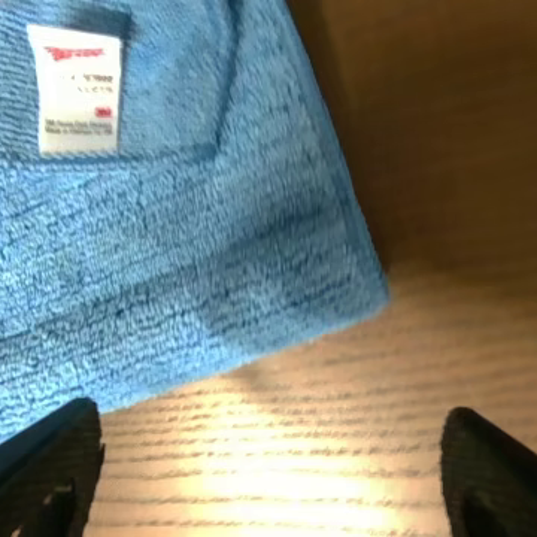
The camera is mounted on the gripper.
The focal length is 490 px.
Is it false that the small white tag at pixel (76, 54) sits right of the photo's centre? yes
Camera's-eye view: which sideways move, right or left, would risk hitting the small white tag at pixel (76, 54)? left
